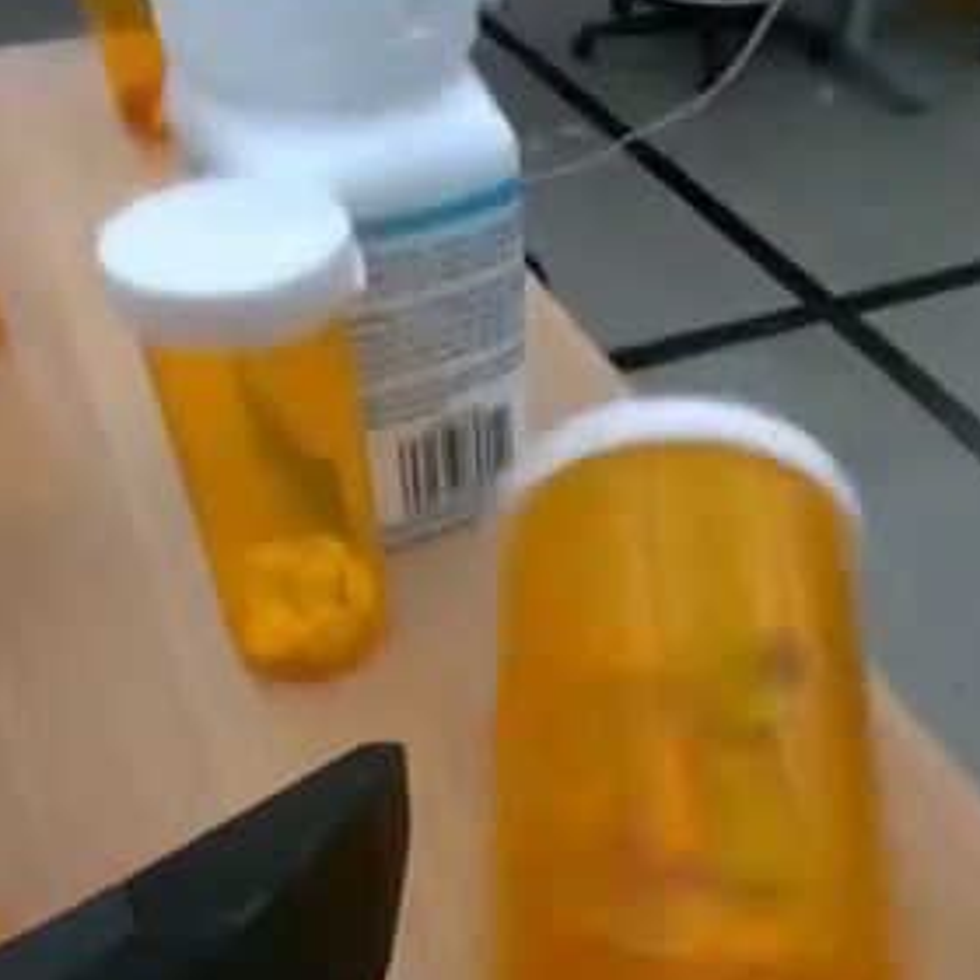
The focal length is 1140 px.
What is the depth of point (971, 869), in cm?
14.0
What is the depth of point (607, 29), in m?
2.89
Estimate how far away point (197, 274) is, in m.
0.12
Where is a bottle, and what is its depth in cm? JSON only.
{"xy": [225, 253], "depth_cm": 11.8}
